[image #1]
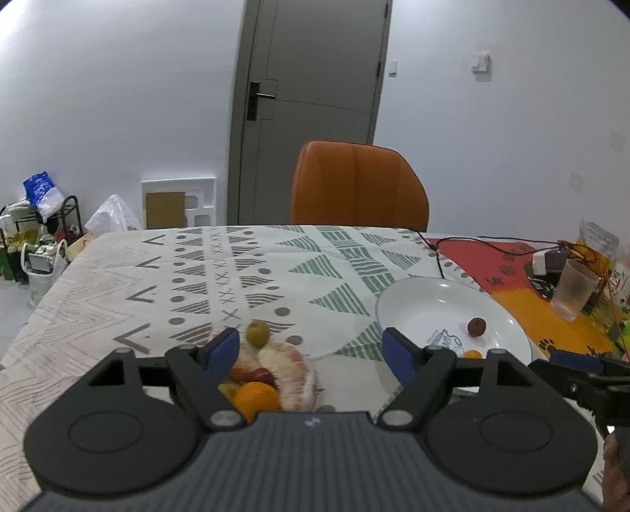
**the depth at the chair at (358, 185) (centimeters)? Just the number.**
89.3

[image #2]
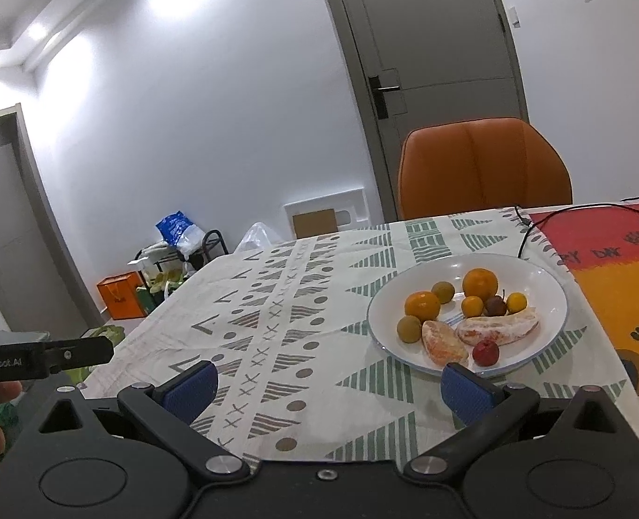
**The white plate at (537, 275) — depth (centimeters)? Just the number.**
33.0

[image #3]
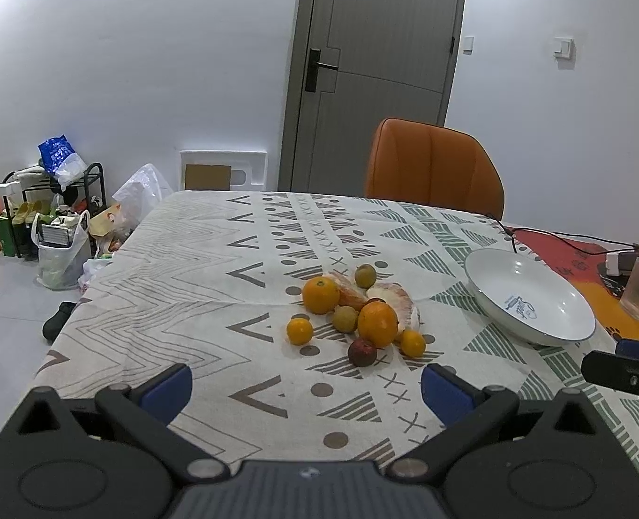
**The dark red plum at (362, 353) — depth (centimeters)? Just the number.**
29.9

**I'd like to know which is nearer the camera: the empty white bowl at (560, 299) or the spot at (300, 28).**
empty white bowl at (560, 299)

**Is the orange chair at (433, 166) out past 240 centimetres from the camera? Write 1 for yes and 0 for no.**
0

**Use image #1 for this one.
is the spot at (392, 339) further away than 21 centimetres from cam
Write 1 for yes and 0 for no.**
0

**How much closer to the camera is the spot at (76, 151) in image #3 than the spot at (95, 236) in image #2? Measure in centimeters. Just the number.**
85.1

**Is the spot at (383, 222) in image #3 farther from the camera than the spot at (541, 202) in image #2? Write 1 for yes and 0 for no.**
0

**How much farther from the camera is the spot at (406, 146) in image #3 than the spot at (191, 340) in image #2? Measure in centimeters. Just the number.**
44.5

